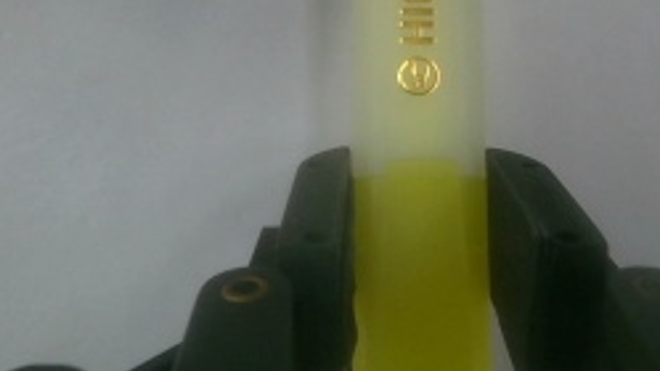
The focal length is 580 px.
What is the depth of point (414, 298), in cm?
8.2
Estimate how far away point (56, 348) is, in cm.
10.6
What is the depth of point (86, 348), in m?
0.107
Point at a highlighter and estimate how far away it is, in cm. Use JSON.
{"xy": [422, 314], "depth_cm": 8.2}
